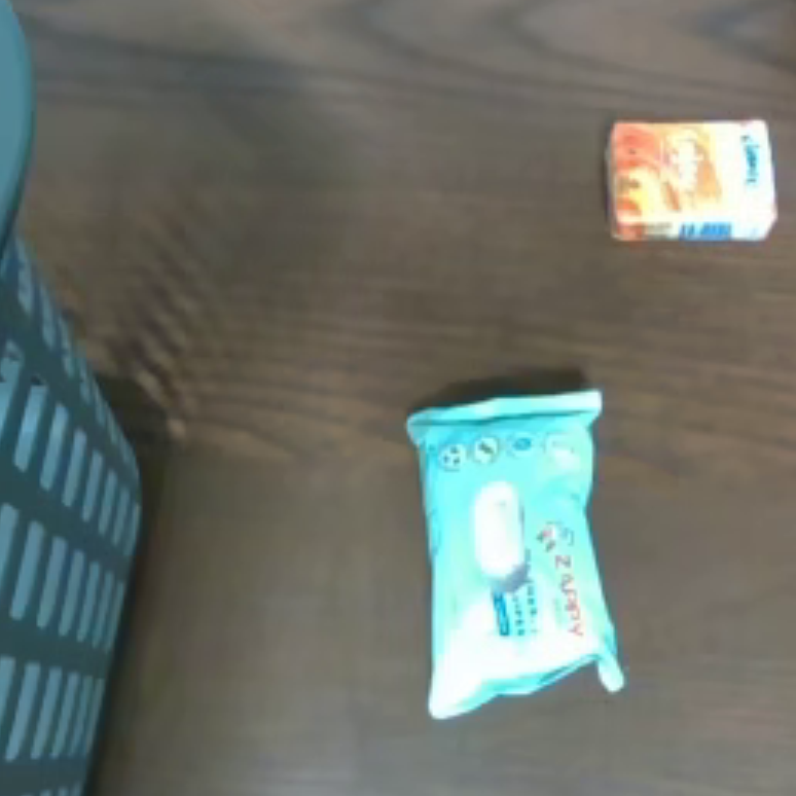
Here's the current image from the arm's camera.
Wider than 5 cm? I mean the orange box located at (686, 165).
yep
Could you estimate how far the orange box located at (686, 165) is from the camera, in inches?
19 in
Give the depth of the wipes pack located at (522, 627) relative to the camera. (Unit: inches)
15 in
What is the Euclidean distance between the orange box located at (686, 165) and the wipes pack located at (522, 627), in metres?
0.23 m
